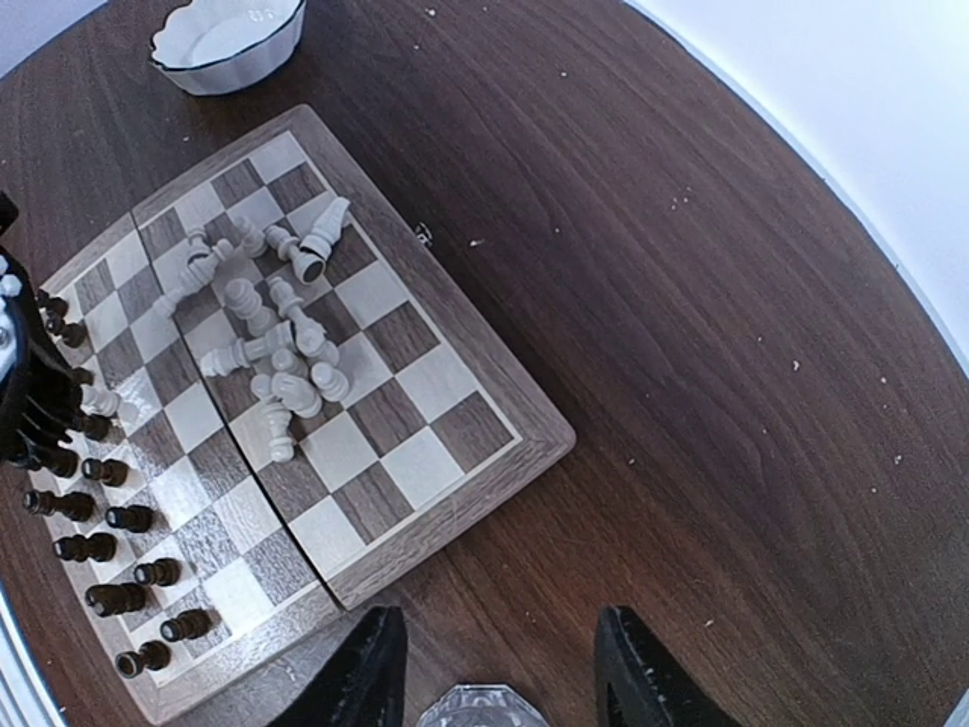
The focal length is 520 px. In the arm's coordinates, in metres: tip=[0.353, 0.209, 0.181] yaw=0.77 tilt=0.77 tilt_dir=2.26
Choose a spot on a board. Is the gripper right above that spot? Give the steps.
Board: at (442, 430)
Spot straight below the gripper: (475, 577)
Error right in the picture ≈ -0.017 m
Error up in the picture ≈ 0.073 m
Picture right, in the arm's axes = (cos(yaw), sin(yaw)) = (cos(0.77), sin(0.77)) = (0.718, 0.696)
Picture up, in the arm's axes = (-sin(yaw), cos(yaw)) = (-0.696, 0.718)
Move = error right * picture right + error up * picture up = -0.017 * (0.718, 0.696) + 0.073 * (-0.696, 0.718) = (-0.063, 0.041) m
New position = tip + move = (0.353, 0.209) + (-0.063, 0.041) = (0.290, 0.250) m
Length of the move = sqrt((-0.063)^2 + 0.041^2) = 0.075 m
Lined up (within 0.02 m)? 0.075 >= 0.02, so no
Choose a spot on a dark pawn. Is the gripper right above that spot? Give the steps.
Dark pawn: at (76, 549)
Spot straight below the gripper: (475, 577)
Error right in the picture ≈ -0.202 m
Error up in the picture ≈ -0.002 m
Picture right, in the arm's axes = (cos(yaw), sin(yaw)) = (cos(0.77), sin(0.77)) = (0.718, 0.696)
Picture up, in the arm's axes = (-sin(yaw), cos(yaw)) = (-0.696, 0.718)
Move = error right * picture right + error up * picture up = -0.202 * (0.718, 0.696) + (-0.002) * (-0.696, 0.718) = (-0.144, -0.142) m
New position = tip + move = (0.353, 0.209) + (-0.144, -0.142) = (0.209, 0.067) m
Length of the move = sqrt((-0.144)^2 + (-0.142)^2) = 0.202 m
Lined up (within 0.02 m)? 0.202 >= 0.02, so no
